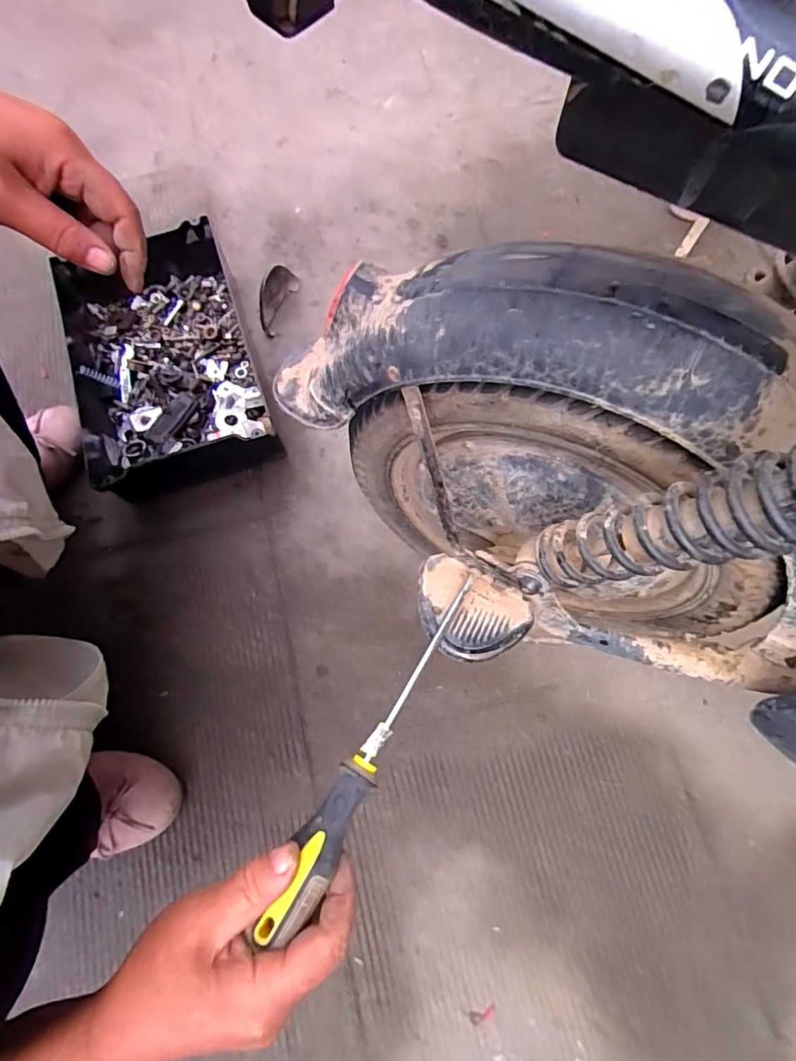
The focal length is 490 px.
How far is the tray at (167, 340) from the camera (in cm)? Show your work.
Edge pixels: (149, 237), (221, 475)
Physical span ≈ 32.5 cm
Span in the image = √((221 - 149)² + (475 - 237)²) = 249 px
Depth = focal length · physical span / span in the image = 490 · 32.5 / 249 = 64.0 cm
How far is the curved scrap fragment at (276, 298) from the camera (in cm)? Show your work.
Edge pixels: (295, 274), (264, 334)
Physical span ≈ 9.4 cm
Span in the image = √((295 - 264)² + (334 - 274)²) = 68 px
Depth = focal length · physical span / span in the image = 490 · 9.4 / 68 = 67.7 cm
